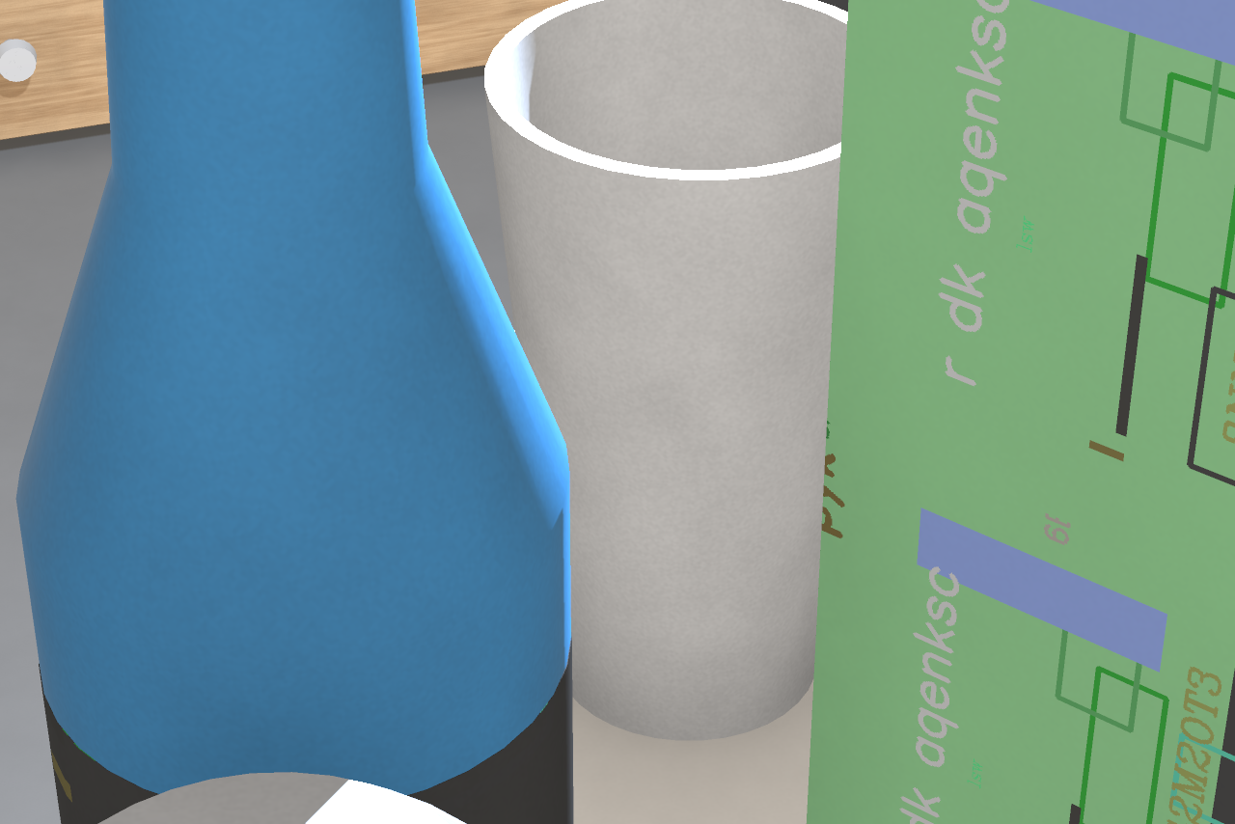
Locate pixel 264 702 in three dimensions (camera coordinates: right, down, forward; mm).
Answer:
(-36, 30, 296)

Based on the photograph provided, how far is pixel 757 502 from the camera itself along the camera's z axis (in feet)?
1.505

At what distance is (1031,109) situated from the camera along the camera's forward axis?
27.3cm

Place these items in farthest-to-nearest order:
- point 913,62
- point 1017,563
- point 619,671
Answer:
point 619,671 → point 1017,563 → point 913,62

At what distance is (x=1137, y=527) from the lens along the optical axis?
288mm

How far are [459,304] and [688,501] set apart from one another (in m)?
0.165

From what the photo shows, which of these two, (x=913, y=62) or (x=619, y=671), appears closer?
(x=913, y=62)

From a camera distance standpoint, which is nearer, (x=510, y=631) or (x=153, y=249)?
(x=153, y=249)

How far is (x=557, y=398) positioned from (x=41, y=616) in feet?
0.518

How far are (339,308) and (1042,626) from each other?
81 millimetres

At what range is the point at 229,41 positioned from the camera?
270 mm

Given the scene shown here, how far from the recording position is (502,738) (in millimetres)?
312

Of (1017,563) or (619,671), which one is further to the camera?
(619,671)

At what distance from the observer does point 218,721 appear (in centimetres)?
29.8

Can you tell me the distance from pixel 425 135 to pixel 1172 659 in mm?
92

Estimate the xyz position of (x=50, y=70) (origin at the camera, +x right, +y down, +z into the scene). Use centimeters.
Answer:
(-37.0, -22.3, 189.0)

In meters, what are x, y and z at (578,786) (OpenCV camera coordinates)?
(-0.006, 0.062, 0.480)

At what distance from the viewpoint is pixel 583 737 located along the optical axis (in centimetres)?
49.0

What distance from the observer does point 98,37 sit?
188.8cm

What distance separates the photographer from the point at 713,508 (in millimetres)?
457

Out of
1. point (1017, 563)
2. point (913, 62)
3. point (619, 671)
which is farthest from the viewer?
point (619, 671)

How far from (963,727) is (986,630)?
0.015m

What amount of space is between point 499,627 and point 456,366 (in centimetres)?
2.9
